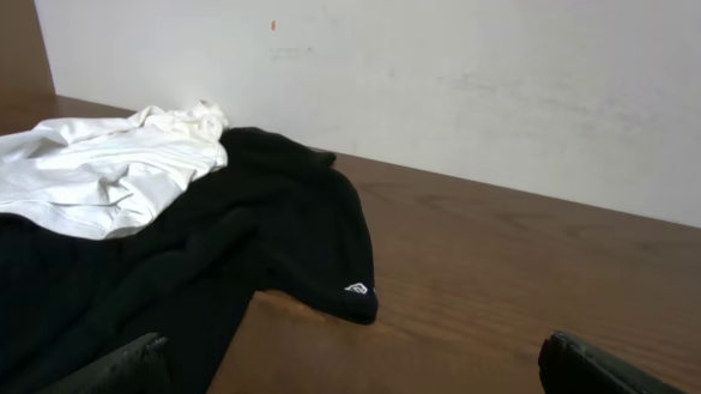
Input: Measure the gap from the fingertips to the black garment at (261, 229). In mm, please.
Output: 295
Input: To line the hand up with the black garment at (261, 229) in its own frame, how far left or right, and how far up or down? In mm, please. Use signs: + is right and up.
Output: [-93, -104]
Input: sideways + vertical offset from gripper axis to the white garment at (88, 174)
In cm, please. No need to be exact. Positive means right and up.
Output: [-26, -5]
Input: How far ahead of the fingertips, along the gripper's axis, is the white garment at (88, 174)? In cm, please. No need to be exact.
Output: 27
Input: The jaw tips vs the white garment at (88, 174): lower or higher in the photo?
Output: lower
